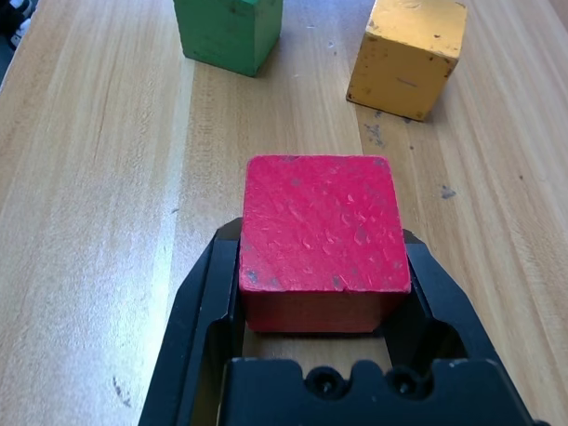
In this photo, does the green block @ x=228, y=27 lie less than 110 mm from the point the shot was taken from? No
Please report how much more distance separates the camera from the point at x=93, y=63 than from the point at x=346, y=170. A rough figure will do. 81 mm
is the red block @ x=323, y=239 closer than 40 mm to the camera No
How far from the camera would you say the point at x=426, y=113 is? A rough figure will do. 176 mm
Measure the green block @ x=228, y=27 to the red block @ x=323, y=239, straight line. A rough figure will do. 123 mm
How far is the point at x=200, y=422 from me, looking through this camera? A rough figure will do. 66 mm
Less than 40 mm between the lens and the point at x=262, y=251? No
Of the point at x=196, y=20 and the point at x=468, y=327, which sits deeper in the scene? The point at x=196, y=20
